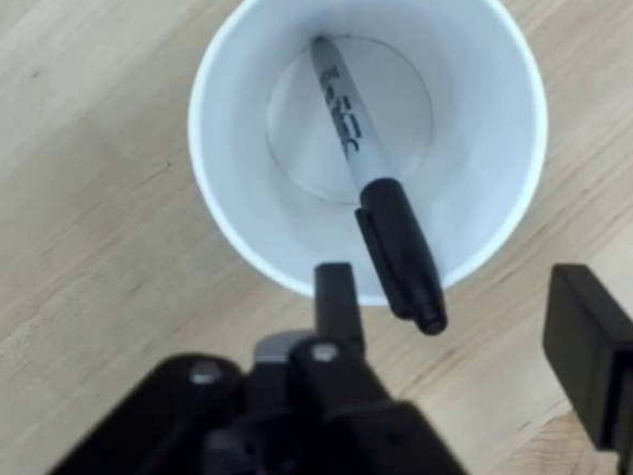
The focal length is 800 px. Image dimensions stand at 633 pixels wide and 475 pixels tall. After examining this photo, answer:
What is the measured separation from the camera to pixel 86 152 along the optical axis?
303 millimetres

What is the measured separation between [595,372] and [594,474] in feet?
0.68

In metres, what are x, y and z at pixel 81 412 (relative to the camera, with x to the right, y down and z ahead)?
(-0.094, 0.070, 0.319)

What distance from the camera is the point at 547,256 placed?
1.022 feet

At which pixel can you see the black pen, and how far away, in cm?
(403, 247), 19.5 cm

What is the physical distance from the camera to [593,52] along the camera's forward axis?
0.983ft

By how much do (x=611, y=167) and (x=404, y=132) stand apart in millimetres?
83

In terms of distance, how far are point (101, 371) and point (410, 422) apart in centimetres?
24.0

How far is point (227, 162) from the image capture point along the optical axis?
222mm

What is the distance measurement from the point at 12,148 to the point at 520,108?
19.4 centimetres

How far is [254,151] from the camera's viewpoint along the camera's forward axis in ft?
0.87

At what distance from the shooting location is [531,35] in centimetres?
29.8

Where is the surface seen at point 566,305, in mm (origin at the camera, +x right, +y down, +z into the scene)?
(49, 13, 158)

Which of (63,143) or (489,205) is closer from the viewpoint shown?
(489,205)

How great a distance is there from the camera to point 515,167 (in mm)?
207

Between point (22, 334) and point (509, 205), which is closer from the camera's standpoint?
point (509, 205)

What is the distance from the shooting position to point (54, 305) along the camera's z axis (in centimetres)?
31.2

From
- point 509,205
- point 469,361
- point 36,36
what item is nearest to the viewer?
point 509,205
